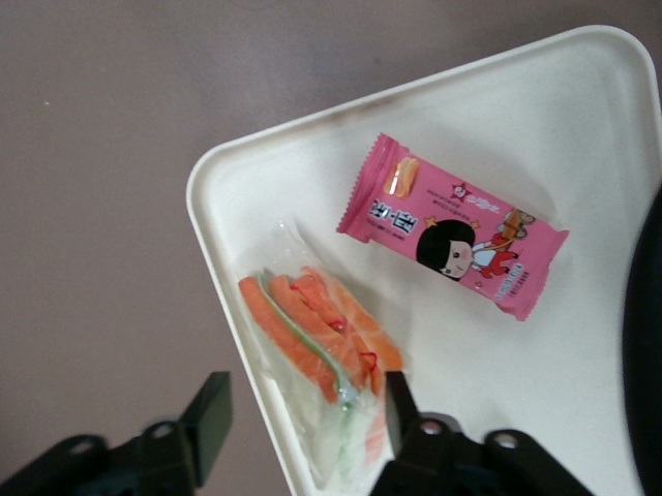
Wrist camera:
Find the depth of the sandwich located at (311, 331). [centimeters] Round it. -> 23
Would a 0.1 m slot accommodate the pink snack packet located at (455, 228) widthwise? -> Yes
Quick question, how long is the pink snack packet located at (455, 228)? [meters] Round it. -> 0.11
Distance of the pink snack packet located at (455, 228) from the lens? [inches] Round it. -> 8
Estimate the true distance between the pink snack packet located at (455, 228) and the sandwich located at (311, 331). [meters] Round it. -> 0.10
